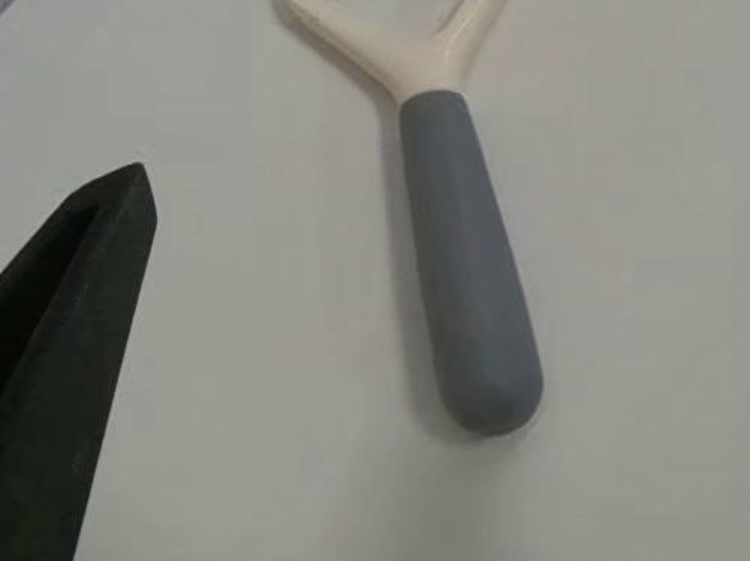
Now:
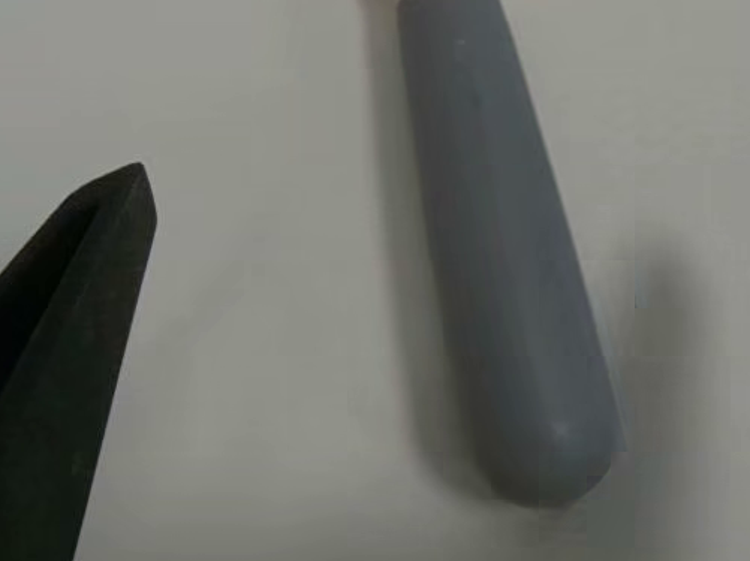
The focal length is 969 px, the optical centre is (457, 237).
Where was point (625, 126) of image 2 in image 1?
[555, 189]
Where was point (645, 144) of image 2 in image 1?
[569, 200]
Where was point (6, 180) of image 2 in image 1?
hidden
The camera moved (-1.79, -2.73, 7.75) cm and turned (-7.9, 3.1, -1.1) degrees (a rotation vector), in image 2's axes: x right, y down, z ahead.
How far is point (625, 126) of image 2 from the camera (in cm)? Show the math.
Same point in image 1: (555, 189)
Lens distortion: small
Without the rotation = (555, 189) rotated by (7.9, -3.1, 1.1) degrees = (506, 55)
Parallax in x = 506 - 625 = -119 px
Pixels from centre = 506 - 457 = 49 px
Depth = (focal length * move right - pixels from centre * move ahead) / parallax = (969 * (-1.79) - 49 * 7.75) / (-119) = (-1734.51 - 379.75) / (-119) = -2114.26 / (-119) = 17.8 cm
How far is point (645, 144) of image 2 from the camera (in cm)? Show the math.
Same point in image 1: (569, 200)
Lens distortion: small
Without the rotation = (569, 200) rotated by (7.9, -3.1, 1.1) degrees = (519, 67)
Parallax in x = 519 - 645 = -126 px
Pixels from centre = 519 - 457 = 62 px
Depth = (focal length * move right - pixels from centre * move ahead) / parallax = (969 * (-1.79) - 62 * 7.75) / (-126) = (-1734.51 - 480.5) / (-126) = -2215.01 / (-126) = 17.6 cm
